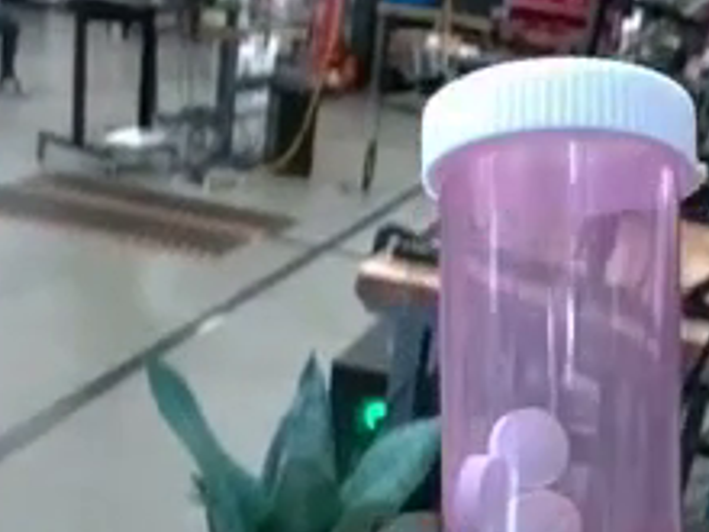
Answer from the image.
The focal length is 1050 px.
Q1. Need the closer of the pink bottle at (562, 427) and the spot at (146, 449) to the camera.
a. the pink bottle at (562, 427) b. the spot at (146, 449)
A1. a

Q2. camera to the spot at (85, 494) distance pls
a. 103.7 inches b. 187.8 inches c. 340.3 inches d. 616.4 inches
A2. a

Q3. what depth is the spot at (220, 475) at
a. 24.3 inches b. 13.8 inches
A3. a

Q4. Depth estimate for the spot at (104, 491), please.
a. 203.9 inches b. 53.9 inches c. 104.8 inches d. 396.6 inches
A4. c

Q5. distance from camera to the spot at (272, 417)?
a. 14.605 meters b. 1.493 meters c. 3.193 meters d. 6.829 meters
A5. c

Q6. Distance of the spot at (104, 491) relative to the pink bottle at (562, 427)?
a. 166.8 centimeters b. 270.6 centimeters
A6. b

